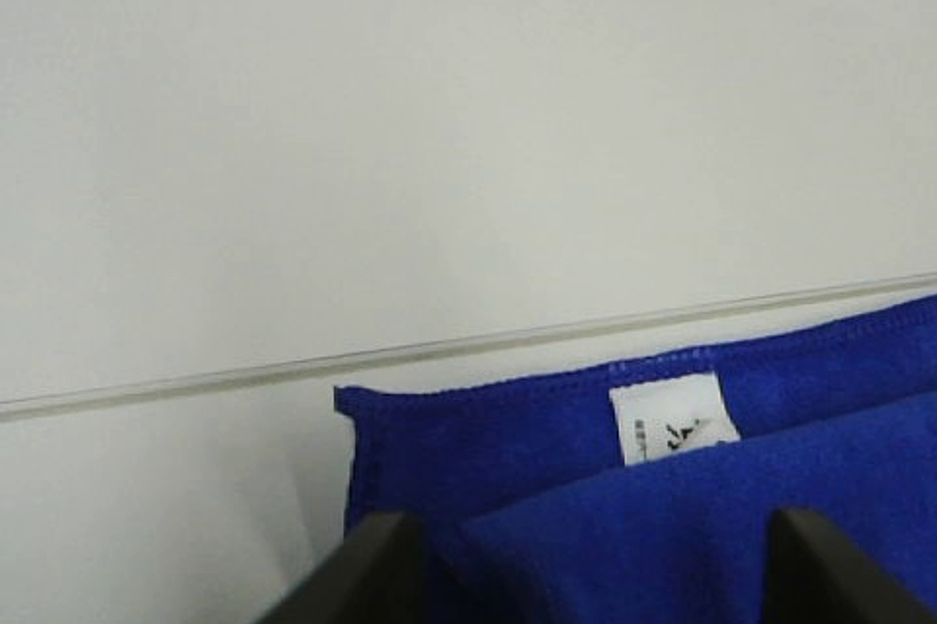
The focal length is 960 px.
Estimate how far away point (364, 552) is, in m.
0.102
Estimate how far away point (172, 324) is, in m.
0.198
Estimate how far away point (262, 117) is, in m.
0.230
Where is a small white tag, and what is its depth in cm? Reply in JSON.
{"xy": [666, 424], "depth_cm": 20.3}
